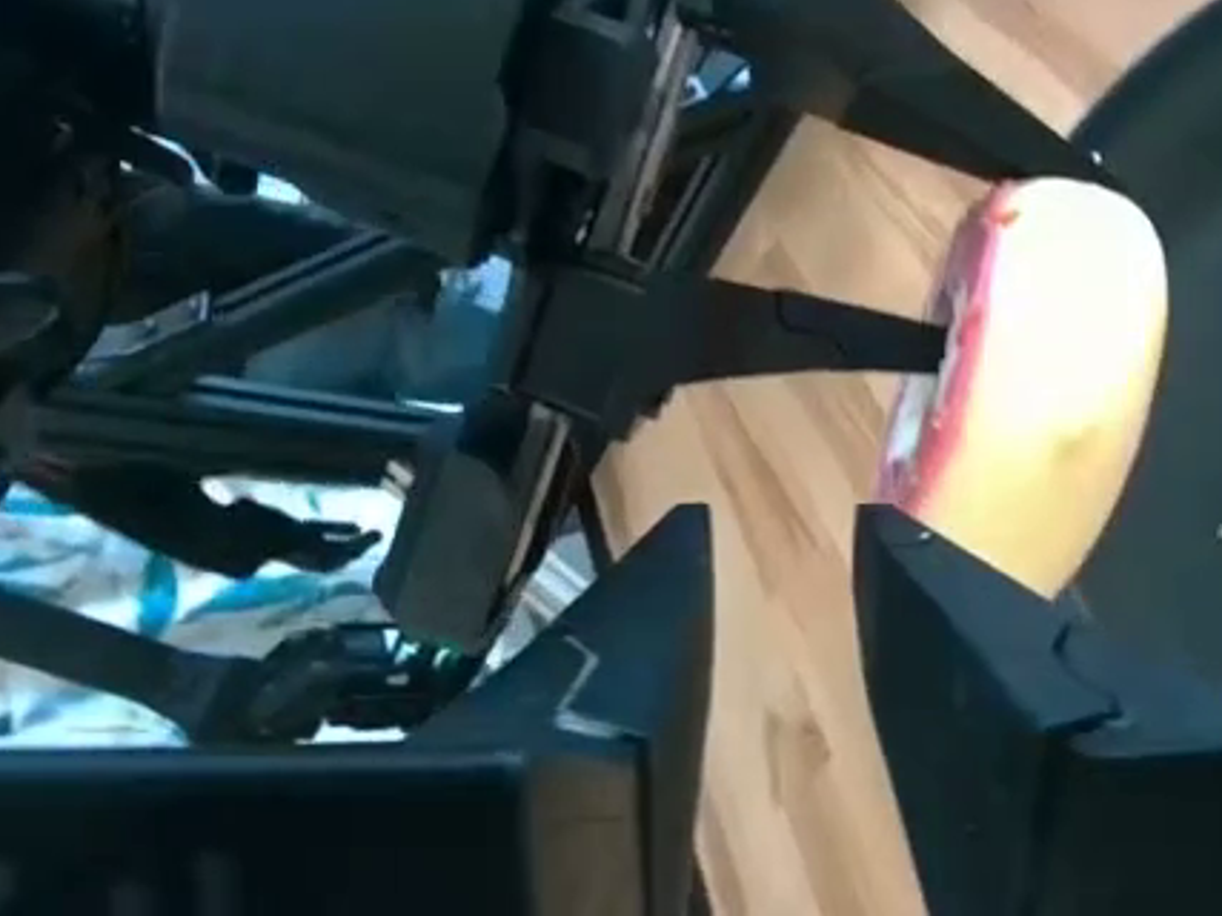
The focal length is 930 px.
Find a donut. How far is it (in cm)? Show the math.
Location: (1011, 427)
Edges: (948, 348), (1146, 416)
Size in pixels = sqrt((1146 - 948)^2 + (416 - 348)^2) = 209 px
True size ≈ 2.9 cm
Distance from the camera = focal length * true size / size in pixels = 930 * 2.9 / 209 = 12.9 cm
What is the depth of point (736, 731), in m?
0.366
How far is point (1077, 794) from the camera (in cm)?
5.8
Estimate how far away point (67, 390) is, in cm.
37.1
